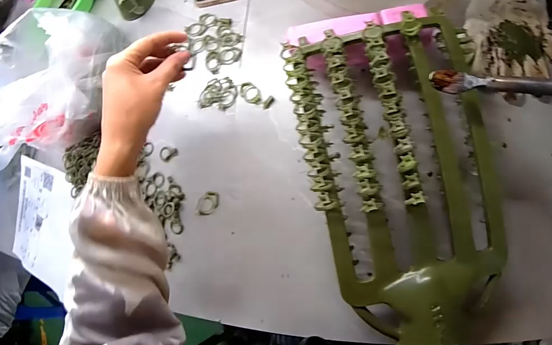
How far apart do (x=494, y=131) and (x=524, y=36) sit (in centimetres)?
14.6

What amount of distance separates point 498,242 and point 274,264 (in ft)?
0.85

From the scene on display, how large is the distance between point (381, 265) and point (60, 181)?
54.9 centimetres

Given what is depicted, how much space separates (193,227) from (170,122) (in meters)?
0.15

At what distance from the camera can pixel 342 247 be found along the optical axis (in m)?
0.33

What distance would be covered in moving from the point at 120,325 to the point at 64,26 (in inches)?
15.42

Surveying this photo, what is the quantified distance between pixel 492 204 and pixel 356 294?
16.5 centimetres

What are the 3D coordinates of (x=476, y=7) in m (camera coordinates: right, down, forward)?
(0.261, -0.218, 0.363)

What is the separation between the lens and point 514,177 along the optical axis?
0.34m

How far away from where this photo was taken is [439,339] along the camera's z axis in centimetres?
27.2

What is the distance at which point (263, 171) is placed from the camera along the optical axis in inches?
16.99

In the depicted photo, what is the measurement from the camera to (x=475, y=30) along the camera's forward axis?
364mm

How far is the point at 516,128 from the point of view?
1.128 ft

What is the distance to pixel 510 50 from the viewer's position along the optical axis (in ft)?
1.14

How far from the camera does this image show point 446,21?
311 mm

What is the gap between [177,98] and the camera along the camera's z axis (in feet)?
1.60

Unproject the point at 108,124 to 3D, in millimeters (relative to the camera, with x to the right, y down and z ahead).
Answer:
(-158, -44, 299)

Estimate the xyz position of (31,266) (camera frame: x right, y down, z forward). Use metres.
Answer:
(-0.473, 0.180, 0.531)
